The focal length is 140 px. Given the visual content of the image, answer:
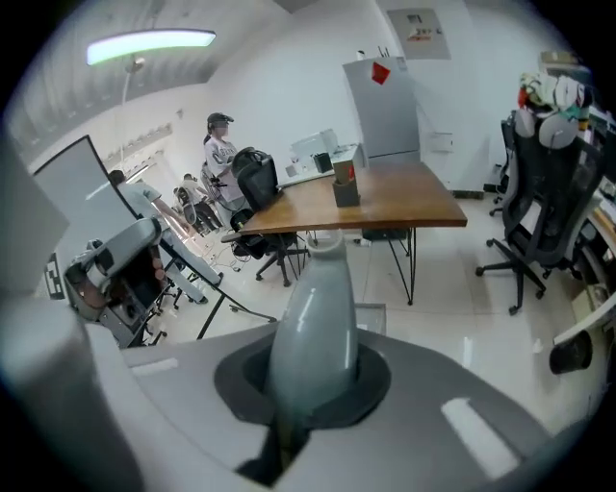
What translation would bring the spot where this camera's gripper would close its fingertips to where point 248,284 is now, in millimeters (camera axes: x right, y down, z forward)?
(-675, 382, 1423)

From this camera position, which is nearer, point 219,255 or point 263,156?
point 263,156

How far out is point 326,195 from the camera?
0.713 metres

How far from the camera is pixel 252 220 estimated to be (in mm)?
827

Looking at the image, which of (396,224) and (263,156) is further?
(263,156)

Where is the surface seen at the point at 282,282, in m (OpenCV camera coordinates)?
(-0.269, 0.364, 1.397)

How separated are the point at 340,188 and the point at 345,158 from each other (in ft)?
2.664

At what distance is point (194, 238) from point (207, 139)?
11.126 feet

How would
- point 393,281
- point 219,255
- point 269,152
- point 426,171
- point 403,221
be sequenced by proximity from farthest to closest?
point 219,255, point 269,152, point 393,281, point 426,171, point 403,221

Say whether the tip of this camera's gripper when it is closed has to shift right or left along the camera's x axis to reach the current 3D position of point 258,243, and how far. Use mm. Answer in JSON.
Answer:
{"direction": "left", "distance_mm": 410}

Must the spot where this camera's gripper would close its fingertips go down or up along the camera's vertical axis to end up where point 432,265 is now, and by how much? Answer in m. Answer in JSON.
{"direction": "down", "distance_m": 0.106}

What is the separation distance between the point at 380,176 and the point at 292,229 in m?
0.540

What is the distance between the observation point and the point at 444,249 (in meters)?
1.017

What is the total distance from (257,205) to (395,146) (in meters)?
1.306

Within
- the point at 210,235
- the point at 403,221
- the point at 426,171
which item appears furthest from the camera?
the point at 210,235

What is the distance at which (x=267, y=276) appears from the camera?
1.536 metres

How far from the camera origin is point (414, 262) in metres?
0.637

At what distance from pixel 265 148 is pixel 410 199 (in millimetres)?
2317

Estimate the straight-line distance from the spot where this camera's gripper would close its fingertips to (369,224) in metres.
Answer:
0.427

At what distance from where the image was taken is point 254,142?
1.952m

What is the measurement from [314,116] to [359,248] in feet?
5.691

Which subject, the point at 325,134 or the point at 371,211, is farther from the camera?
the point at 325,134

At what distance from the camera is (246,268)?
1.754 meters

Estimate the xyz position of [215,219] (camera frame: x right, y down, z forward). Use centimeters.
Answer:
(-221.0, -62.4, 302.2)

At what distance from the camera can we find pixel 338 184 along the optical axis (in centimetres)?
52.3

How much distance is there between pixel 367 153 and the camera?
117.5 centimetres

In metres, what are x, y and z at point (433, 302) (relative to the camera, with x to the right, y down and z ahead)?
(0.856, 0.388, 0.789)
